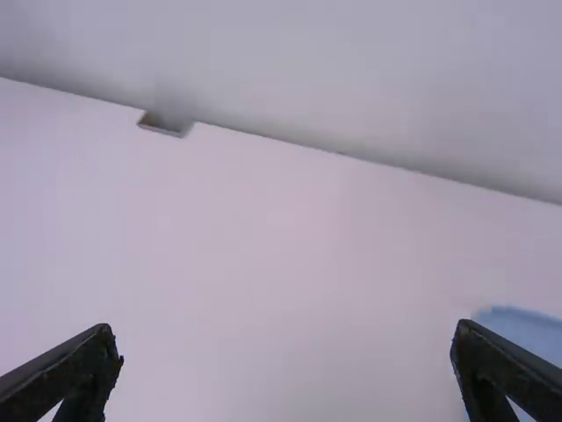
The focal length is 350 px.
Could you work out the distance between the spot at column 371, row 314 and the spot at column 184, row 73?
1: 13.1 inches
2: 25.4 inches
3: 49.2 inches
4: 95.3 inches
1

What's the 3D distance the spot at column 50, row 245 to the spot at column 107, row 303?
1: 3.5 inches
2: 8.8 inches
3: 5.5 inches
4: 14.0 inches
1

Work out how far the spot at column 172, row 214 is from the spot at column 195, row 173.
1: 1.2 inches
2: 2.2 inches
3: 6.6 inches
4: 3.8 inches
2

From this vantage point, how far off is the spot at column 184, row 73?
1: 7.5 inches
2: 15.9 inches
2

